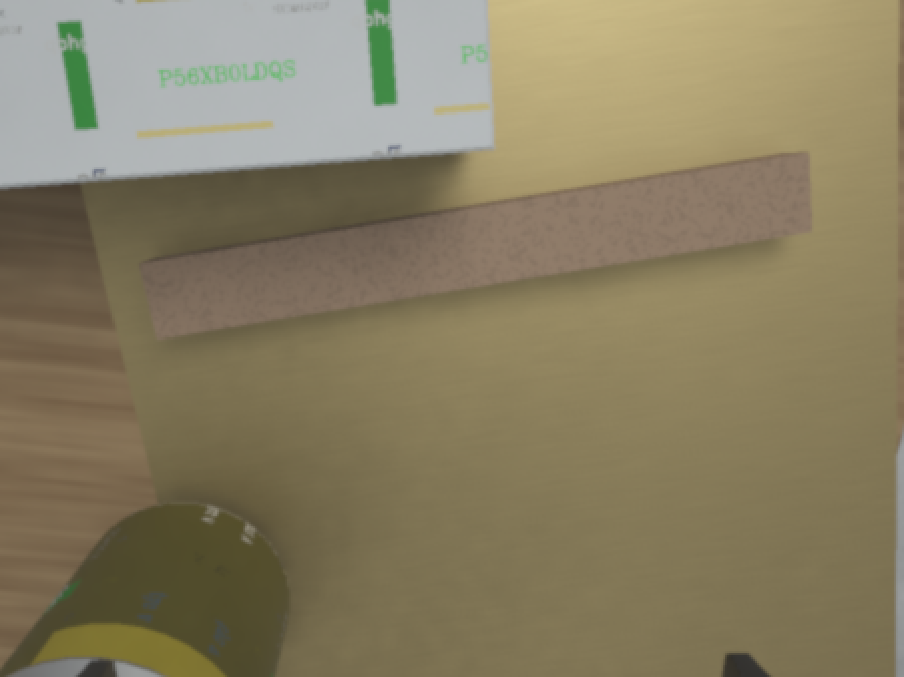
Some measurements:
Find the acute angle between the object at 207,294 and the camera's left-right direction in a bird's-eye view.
Roughly 9 deg.
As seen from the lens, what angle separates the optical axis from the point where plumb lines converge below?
Roughly 12 deg.
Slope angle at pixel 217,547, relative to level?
Roughly 90 deg.
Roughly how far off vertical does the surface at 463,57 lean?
Roughly 90 deg.
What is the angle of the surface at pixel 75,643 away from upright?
Roughly 0 deg.
